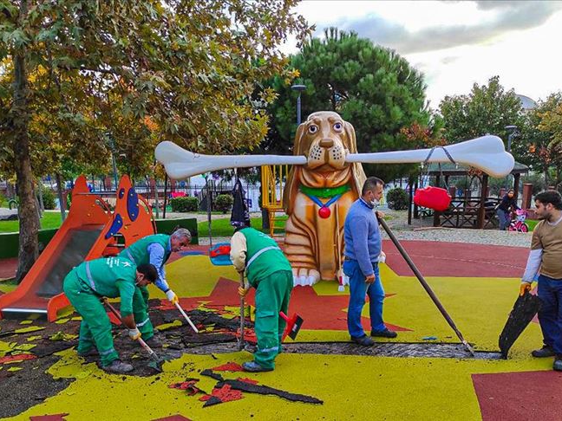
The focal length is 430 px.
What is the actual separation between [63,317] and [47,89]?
3828mm

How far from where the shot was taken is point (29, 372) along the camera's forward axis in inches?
166

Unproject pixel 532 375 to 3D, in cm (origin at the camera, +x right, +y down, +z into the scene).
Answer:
(236, 155, 413)

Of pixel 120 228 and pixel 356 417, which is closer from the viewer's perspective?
pixel 356 417

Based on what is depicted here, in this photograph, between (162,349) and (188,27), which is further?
(188,27)

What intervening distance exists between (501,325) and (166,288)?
4144 mm

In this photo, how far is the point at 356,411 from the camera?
11.4ft

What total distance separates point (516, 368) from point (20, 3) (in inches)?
339

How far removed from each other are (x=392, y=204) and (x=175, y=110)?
18501 millimetres

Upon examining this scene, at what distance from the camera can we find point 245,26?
865 cm

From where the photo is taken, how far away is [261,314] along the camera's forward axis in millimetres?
4097

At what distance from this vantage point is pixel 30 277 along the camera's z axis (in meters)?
6.36

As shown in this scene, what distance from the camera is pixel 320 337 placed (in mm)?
5149

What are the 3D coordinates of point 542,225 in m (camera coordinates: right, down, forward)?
(2.59, 0.15, 4.36)

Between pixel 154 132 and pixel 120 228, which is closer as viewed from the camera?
pixel 120 228

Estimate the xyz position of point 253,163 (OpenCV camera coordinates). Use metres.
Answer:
(-0.42, -0.72, 6.52)

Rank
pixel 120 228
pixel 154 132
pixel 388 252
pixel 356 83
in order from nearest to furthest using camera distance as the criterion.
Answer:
1. pixel 120 228
2. pixel 154 132
3. pixel 388 252
4. pixel 356 83

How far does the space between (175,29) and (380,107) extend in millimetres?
9022

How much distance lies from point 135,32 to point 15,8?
1.64 meters

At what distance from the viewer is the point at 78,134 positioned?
8.26 metres

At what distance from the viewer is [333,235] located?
7.24m

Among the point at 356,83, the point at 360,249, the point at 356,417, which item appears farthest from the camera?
the point at 356,83

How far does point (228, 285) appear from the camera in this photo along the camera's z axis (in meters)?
7.72
